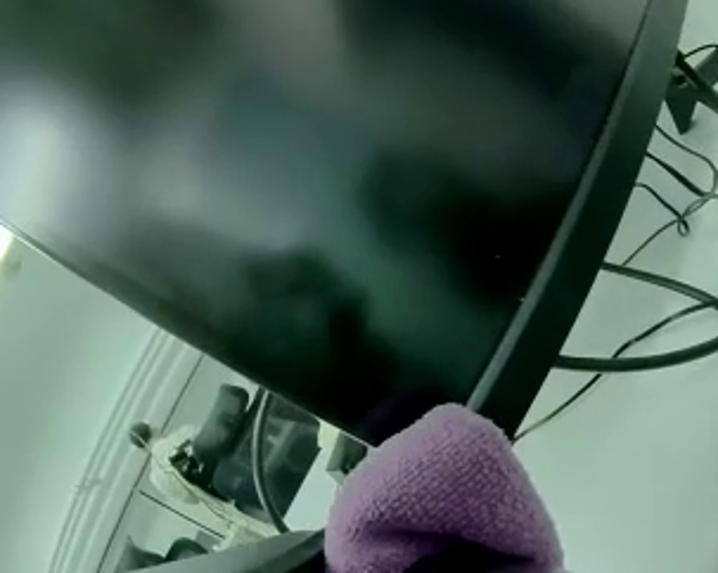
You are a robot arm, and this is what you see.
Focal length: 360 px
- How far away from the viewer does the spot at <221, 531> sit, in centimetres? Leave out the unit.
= 305.4
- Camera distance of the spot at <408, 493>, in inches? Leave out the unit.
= 2.8
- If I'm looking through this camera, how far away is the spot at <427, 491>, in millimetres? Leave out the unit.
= 71
